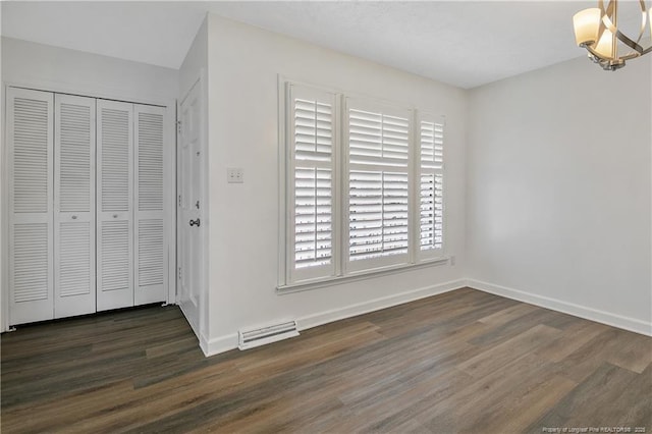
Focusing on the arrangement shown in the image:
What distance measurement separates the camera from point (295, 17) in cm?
244

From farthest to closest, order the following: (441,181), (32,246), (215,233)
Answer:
(441,181), (32,246), (215,233)

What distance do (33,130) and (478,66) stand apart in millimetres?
4267

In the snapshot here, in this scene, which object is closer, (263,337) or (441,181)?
(263,337)

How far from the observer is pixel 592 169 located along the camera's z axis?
10.0 feet

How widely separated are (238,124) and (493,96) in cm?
308

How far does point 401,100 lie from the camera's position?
3.46 metres

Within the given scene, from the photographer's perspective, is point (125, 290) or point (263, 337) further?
point (125, 290)

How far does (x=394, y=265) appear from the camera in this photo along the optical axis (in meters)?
3.42

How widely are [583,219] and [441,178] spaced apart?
4.60 feet

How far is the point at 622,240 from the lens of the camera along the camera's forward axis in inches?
114

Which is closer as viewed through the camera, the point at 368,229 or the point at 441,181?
the point at 368,229

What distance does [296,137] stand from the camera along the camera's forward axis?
273cm

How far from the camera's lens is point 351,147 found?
3057 millimetres

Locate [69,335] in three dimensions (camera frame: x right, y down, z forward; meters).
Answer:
(-2.13, 0.99, 2.71)

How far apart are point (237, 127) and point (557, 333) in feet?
10.2

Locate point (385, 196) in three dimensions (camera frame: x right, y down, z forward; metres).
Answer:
(0.61, -0.21, 3.31)

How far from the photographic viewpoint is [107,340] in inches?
103

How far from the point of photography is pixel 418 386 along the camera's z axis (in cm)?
200

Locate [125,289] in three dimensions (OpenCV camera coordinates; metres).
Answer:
(-2.03, 0.74, 3.30)

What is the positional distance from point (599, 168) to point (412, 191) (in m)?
1.68

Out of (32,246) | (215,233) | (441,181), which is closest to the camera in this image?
(215,233)

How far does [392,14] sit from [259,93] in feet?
3.77
